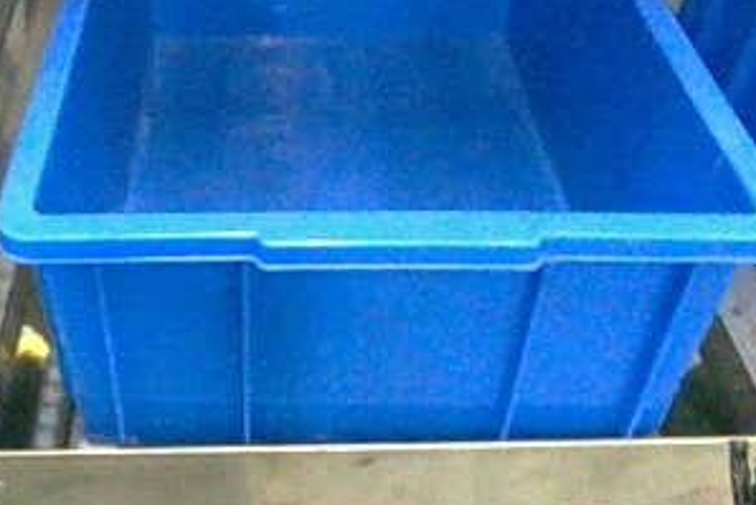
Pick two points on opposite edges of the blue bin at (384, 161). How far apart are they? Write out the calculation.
Physical span: about 33.9 cm
Edges: (19, 143), (749, 143)
Span in the image = 749 - 19 = 730 px
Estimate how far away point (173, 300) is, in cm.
44.9
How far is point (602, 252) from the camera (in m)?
0.409
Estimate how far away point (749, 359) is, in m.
0.537
